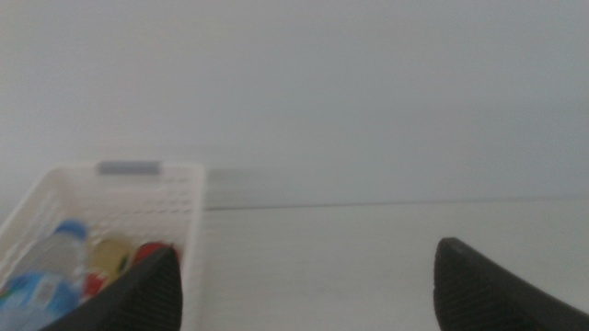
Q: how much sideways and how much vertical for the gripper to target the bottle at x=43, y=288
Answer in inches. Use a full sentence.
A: To aim the arm at the bottle at x=43, y=288, jog it 9.0 inches to the left and 6.5 inches down.
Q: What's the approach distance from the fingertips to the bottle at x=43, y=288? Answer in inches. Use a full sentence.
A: Along the tool axis, the bottle at x=43, y=288 sits beyond the tool tip by 8.3 inches.
